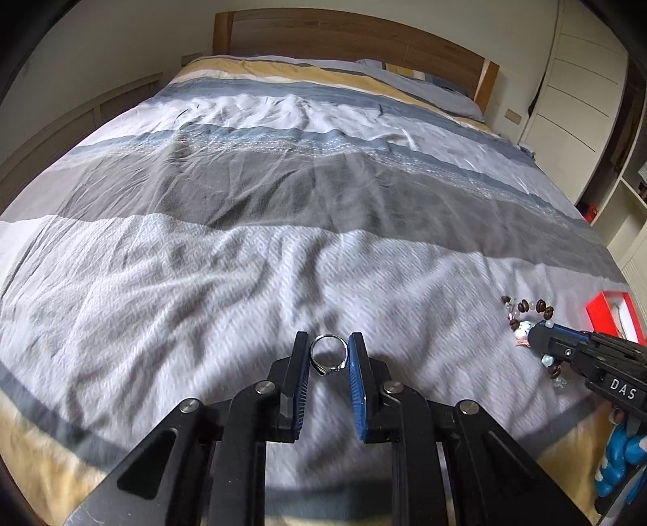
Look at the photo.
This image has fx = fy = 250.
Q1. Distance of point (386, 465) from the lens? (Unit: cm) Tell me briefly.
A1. Close to 9.9cm.

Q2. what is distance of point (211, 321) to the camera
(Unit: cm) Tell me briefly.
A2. Point (211, 321) sits about 13.3cm away.

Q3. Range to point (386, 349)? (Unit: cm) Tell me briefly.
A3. 14.2cm.

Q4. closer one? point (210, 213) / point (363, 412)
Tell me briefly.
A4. Point (363, 412) is closer.

